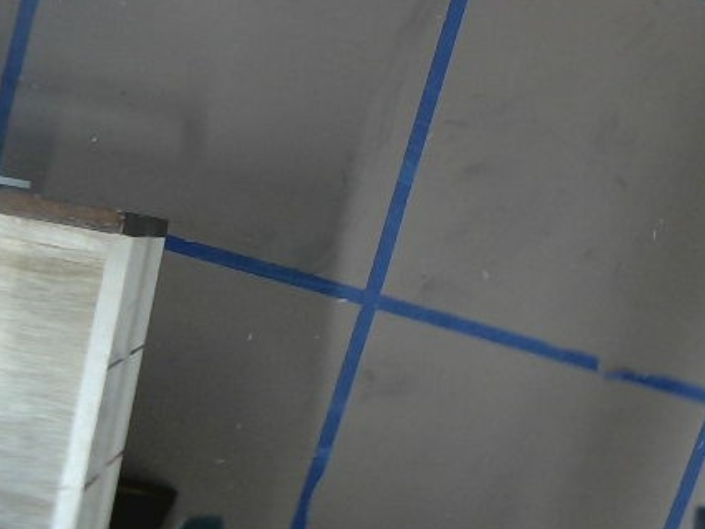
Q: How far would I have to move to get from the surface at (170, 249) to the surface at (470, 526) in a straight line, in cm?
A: About 27 cm
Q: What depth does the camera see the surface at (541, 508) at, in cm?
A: About 51 cm
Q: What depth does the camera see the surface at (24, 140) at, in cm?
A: About 47 cm
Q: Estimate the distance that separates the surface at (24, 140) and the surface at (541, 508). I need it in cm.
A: About 40 cm
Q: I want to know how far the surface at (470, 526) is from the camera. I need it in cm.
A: About 51 cm
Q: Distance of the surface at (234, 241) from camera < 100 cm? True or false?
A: True
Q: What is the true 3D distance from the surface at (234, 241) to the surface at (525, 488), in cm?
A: About 25 cm
